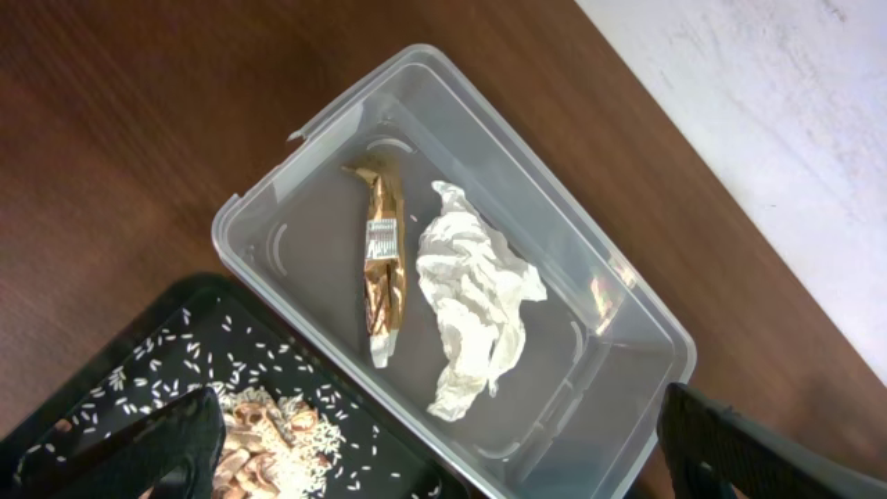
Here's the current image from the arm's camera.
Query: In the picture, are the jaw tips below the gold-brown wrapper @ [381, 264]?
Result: Yep.
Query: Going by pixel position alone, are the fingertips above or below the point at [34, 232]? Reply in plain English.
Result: In the camera image, the fingertips are below the point at [34, 232].
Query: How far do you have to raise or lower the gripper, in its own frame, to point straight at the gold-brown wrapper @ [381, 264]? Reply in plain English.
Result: The up/down offset of the gold-brown wrapper @ [381, 264] from the tool axis, in the gripper's frame, is 0.087 meters down.
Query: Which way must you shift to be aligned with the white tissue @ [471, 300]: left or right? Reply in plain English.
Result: Relative to my fingers, the white tissue @ [471, 300] is on my right.
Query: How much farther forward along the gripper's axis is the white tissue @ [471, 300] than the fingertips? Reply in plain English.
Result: Moving straight along its axis, the tool tip reaches the level of the white tissue @ [471, 300] after 0.229 meters.
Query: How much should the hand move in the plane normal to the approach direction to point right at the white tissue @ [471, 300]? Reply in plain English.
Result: The alignment correction needed for the white tissue @ [471, 300] in gripper coordinates is 0.021 meters right and 0.118 meters down.
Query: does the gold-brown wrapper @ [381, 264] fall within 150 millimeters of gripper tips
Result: nope
